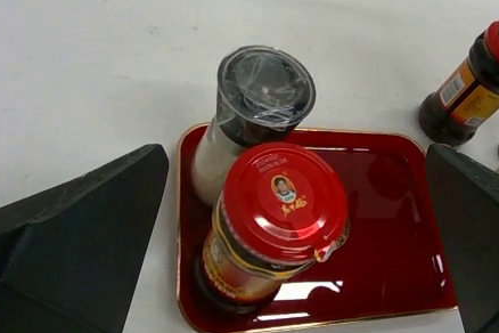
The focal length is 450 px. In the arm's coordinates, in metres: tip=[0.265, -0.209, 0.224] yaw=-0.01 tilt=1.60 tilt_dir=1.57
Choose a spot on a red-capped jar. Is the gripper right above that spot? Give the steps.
Red-capped jar: pixel (279, 212)
Spot straight below the gripper: (189, 318)
Gap right in the picture ≈ 0.019 m
Gap up in the picture ≈ 0.019 m
Picture right, in the arm's axes = (cos(yaw), sin(yaw)) = (cos(-0.01), sin(-0.01)) = (1.000, -0.010)
Picture up, in the arm's axes = (-sin(yaw), cos(yaw)) = (0.010, 1.000)
Move = gap right · picture right + gap up · picture up = 0.019 · (1.000, -0.010) + 0.019 · (0.010, 1.000) = (0.019, 0.019) m
Target = tip + move = (0.265, -0.209) + (0.019, 0.019) = (0.284, -0.190) m
Distance to move = √(0.019² + 0.019²) = 0.027 m
Lined up (within 0.02 m)? 0.027 ≥ 0.02, so no
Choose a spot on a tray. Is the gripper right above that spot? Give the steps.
Tray: pixel (389, 270)
Spot straight below the gripper: (189, 318)
Gap right in the picture ≈ 0.159 m
Gap up in the picture ≈ 0.057 m
Picture right, in the arm's axes = (cos(yaw), sin(yaw)) = (cos(-0.01), sin(-0.01)) = (1.000, -0.010)
Picture up, in the arm's axes = (-sin(yaw), cos(yaw)) = (0.010, 1.000)
Move = gap right · picture right + gap up · picture up = 0.159 · (1.000, -0.010) + 0.057 · (0.010, 1.000) = (0.160, 0.055) m
Target = tip + move = (0.265, -0.209) + (0.160, 0.055) = (0.425, -0.154) m
Distance to move = √(0.160² + 0.055²) = 0.169 m
Lined up (within 0.02 m)? 0.169 ≥ 0.02, so no
